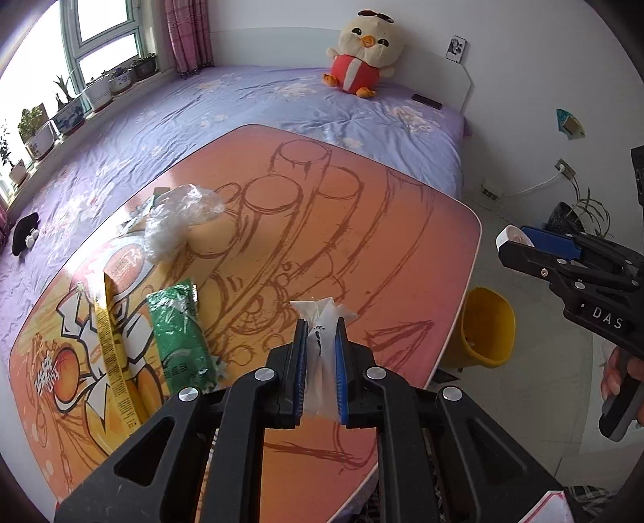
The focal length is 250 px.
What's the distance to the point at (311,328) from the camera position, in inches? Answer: 4.6
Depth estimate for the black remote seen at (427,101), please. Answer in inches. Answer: 38.4
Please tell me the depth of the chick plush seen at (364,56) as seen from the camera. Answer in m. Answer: 0.817
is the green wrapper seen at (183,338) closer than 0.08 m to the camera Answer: No.
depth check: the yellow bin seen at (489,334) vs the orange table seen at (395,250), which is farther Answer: yellow bin
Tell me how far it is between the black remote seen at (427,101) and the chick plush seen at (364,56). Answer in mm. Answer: 395
